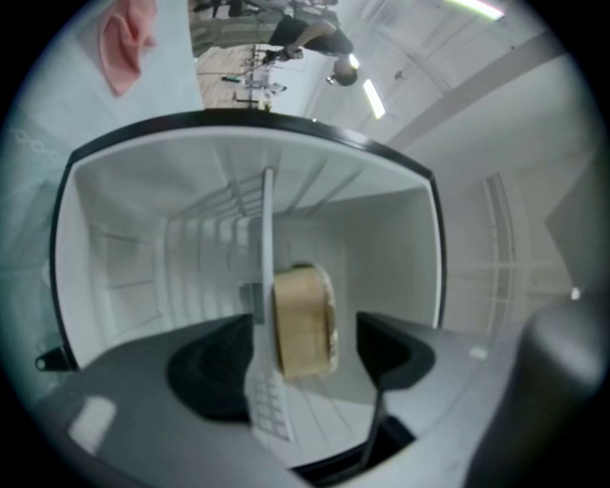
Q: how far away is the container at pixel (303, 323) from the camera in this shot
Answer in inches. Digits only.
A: 4.0
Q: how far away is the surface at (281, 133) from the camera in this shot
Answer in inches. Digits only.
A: 3.5
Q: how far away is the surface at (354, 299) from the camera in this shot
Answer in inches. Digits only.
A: 11.0
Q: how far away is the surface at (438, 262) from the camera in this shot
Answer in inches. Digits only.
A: 5.5
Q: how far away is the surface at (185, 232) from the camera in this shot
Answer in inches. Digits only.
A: 8.9
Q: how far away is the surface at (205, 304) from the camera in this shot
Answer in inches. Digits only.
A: 9.0
